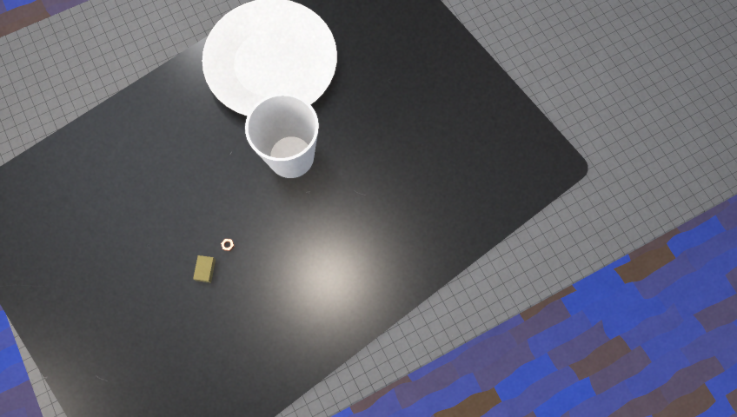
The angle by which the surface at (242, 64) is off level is 0 deg.
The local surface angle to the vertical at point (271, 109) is 8 deg.
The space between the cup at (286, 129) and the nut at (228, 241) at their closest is 10cm.
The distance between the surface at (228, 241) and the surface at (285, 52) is 26cm.
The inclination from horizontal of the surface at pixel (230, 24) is 22 deg.
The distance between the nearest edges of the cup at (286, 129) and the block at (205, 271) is 12cm.
